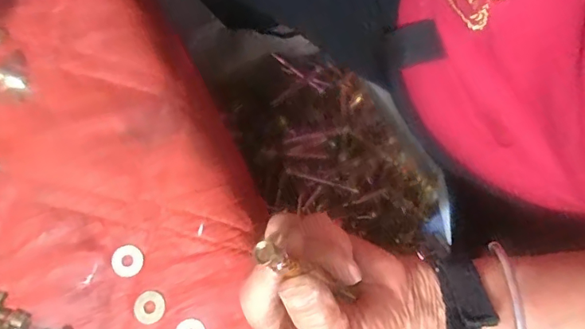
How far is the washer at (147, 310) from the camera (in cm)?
35.2
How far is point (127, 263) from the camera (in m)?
0.354
